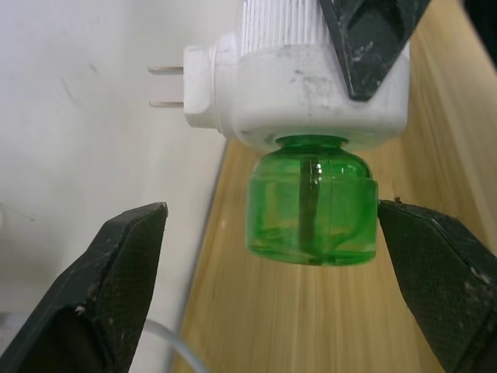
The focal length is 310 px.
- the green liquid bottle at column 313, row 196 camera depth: 8.2 cm.
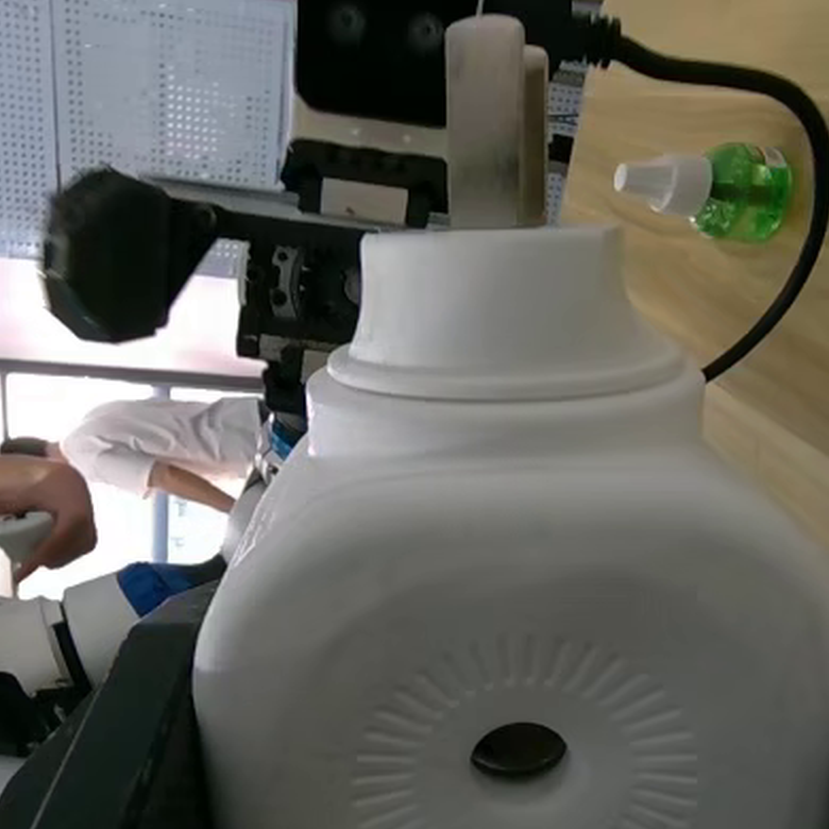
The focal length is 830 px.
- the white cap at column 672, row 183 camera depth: 36.8 cm.
